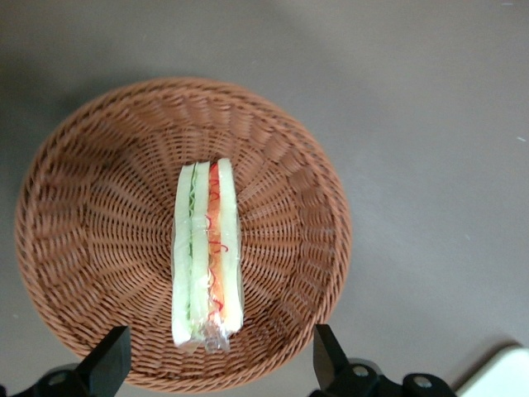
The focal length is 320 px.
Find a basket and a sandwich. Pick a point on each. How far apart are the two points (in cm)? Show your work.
Basket: at (83, 232), depth: about 31.3 cm
Sandwich: at (207, 248), depth: about 24.9 cm
Gap in the image plane: about 13.4 cm
Depth gap = 31.3 - 24.9 = 6.4 cm
Total distance = sqrt(gap in the image plane^2 + depth gap^2) = sqrt(13.4^2 + 6.4^2) = 14.8 cm
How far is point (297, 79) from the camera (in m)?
0.319
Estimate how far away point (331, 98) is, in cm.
32.5
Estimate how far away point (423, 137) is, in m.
0.341
